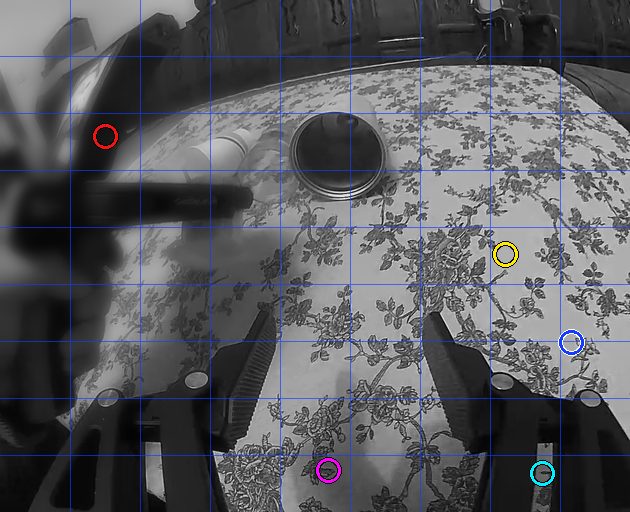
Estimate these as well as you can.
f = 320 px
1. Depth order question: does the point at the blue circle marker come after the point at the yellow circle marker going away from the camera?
No.
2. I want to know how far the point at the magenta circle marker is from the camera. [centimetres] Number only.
14.6
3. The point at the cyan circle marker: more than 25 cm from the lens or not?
No.
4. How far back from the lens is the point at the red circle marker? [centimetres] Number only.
12.4
